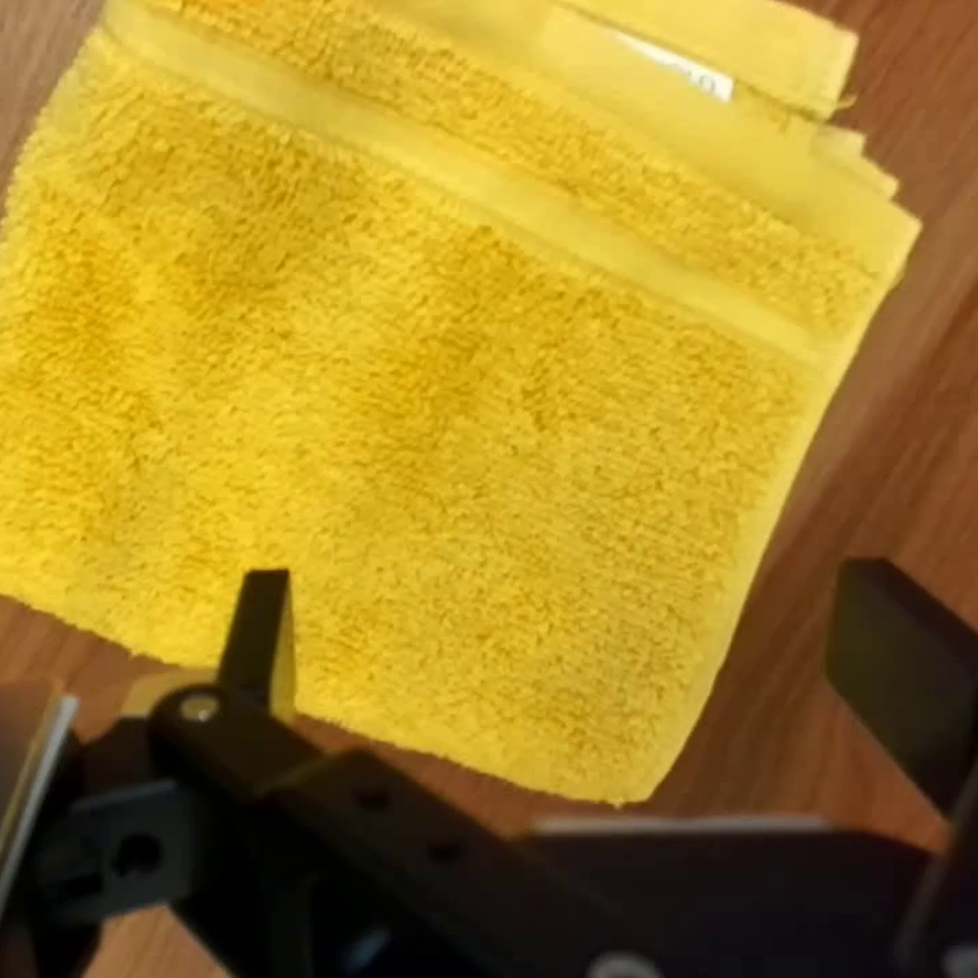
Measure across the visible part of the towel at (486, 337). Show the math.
Physical size ~ 18.9 cm
Edges: (13, 168), (806, 452)
Apparent size = sqrt((806 - 13)**2 + (452 - 168)**2) = 842 px
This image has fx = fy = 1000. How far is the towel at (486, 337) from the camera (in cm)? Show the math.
Depth = focal length * physical size / apparent size = 1000 * 18.9 / 842 = 22.4 cm
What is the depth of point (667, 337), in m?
0.226
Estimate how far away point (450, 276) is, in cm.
22.0
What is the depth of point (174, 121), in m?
0.207
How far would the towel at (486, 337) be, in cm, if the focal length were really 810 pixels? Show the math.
Depth = focal length * physical size / apparent size = 810 * 18.9 / 842 = 18.2 cm
